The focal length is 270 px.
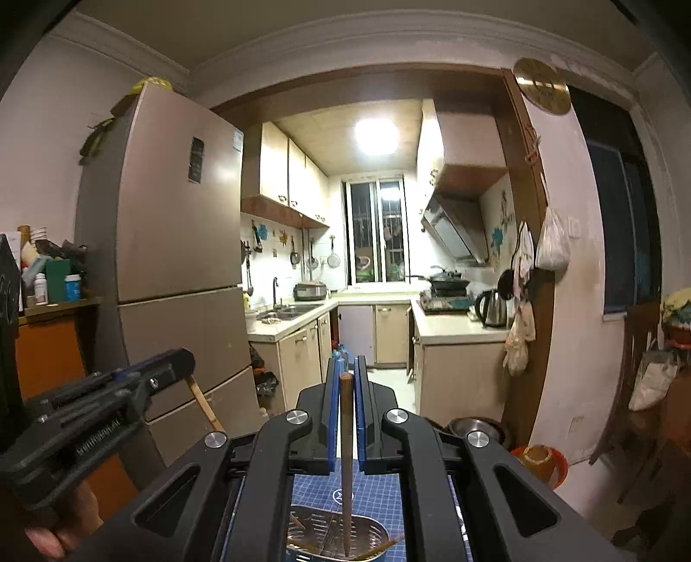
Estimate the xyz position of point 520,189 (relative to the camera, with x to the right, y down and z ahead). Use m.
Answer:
(0.851, -0.505, 1.009)

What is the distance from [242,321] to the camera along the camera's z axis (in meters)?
1.045

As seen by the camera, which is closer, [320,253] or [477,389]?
[477,389]

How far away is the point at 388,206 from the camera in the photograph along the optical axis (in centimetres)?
323.2

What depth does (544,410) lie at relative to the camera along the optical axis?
91.6 centimetres

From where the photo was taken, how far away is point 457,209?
1.769 meters

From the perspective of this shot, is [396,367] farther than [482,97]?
Yes

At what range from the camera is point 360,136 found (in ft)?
7.063

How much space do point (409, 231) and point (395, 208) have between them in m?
0.340

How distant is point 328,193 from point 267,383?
8.268 ft

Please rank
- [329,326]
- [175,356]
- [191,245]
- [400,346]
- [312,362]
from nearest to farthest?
[175,356]
[191,245]
[312,362]
[329,326]
[400,346]

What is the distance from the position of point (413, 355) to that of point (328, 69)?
8.016 feet

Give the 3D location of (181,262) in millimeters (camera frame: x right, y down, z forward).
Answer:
(-519, -101, 728)

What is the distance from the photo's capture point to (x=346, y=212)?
3.312 m

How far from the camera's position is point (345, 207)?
3307mm

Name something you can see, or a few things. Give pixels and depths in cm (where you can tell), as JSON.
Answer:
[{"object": "metal bowl", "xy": [475, 426]}, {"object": "orange bucket", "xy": [540, 463], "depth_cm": 73.0}, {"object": "wooden chair", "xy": [628, 373]}, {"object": "tall fridge", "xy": [173, 242], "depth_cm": 69.1}]

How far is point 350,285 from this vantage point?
3416 mm

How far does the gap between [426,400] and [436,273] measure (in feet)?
3.905
